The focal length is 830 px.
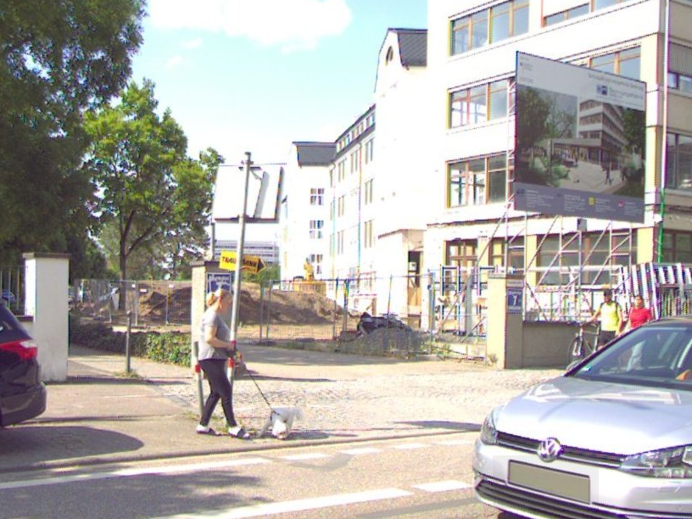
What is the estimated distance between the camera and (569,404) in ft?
19.1

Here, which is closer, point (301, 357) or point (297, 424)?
point (297, 424)

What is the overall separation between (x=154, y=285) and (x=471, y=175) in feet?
64.1

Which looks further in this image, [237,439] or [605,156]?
[605,156]

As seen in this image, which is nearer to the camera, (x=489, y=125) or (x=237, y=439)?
(x=237, y=439)

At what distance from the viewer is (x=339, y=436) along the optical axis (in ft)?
31.2

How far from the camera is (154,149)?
4088 centimetres

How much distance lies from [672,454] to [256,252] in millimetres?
5380

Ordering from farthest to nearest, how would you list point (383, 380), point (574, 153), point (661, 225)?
point (661, 225), point (574, 153), point (383, 380)

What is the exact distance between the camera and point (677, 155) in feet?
159

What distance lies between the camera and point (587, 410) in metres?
5.69

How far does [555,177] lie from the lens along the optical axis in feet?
69.8

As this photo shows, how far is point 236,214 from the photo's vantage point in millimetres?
9813

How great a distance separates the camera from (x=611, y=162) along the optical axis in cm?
2272

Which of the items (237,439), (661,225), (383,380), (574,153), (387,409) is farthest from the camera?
(661,225)

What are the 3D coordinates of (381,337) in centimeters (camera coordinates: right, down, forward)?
(96, 228, 2570)

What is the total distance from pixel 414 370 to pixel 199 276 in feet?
15.9

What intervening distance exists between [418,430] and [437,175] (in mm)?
38942

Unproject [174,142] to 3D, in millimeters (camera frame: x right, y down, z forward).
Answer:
(-9140, -5984, 43680)

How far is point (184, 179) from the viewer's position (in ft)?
132

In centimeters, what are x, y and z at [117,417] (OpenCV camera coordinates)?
(-264, 176, 933)

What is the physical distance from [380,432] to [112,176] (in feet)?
113

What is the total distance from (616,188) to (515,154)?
12.8 ft
